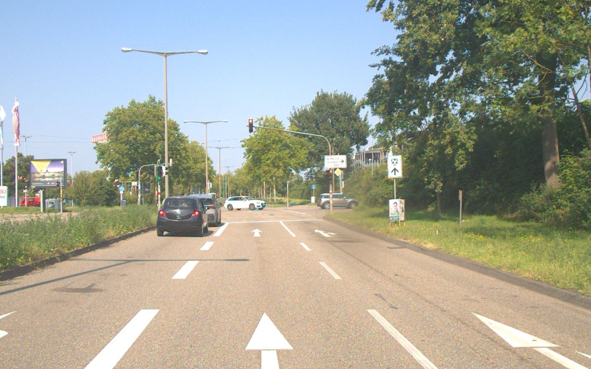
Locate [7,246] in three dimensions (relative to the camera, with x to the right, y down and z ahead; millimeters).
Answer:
(-5264, 1080, 10946)

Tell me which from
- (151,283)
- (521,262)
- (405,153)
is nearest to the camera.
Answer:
(151,283)

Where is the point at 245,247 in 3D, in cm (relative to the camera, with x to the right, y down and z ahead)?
(-150, 183, 1827)

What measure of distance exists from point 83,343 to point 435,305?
15.8 feet

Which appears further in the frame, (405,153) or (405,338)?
(405,153)

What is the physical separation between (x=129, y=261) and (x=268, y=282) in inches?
180

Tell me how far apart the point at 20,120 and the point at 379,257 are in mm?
60353

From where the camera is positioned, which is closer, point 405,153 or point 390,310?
point 390,310

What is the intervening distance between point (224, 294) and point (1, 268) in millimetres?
4161

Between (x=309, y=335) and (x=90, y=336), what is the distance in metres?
2.42

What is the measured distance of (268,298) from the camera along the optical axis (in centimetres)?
907

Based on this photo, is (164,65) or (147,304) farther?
(164,65)

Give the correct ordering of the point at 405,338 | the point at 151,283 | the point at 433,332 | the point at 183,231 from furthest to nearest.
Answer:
the point at 183,231
the point at 151,283
the point at 433,332
the point at 405,338

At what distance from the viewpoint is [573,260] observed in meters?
10.1

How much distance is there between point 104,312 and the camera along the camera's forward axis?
802 centimetres

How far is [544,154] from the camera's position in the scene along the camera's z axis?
2581 centimetres

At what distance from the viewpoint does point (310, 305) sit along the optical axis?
339 inches

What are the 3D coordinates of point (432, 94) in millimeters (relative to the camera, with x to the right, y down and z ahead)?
(5780, -3601, 25611)

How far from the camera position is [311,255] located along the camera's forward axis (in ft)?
52.8

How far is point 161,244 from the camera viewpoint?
19.1 m

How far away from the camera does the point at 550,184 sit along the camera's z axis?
24506 millimetres

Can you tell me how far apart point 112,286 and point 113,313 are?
2.40 m

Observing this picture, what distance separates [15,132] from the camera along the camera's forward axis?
65228 millimetres
